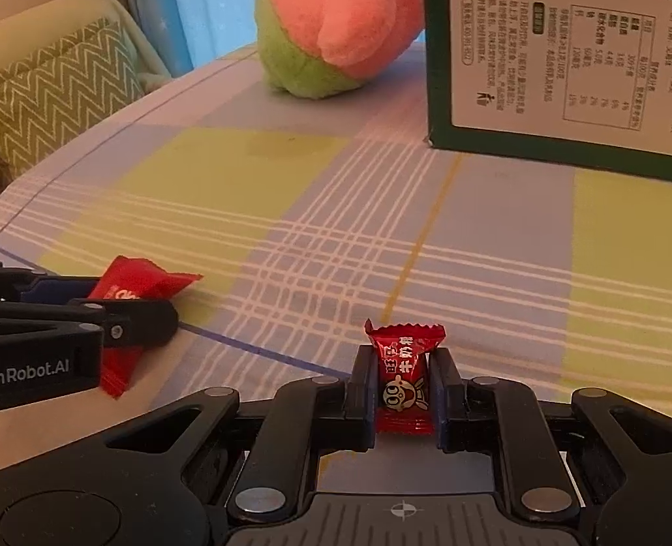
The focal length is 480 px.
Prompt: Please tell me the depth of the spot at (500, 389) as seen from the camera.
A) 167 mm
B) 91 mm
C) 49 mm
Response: B

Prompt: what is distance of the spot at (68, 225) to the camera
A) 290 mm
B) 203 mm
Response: A

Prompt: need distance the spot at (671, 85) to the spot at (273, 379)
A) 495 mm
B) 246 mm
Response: B

